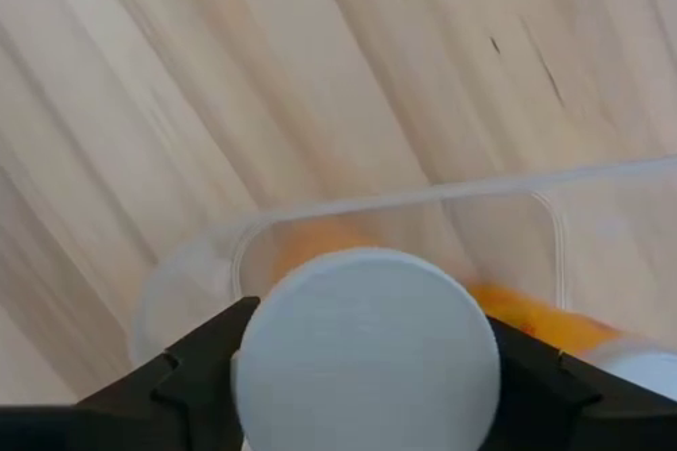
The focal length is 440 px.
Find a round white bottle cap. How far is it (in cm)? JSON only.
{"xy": [365, 361], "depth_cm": 7.4}
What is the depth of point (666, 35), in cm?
15.6
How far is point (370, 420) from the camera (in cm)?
7.6
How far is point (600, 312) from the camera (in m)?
0.172
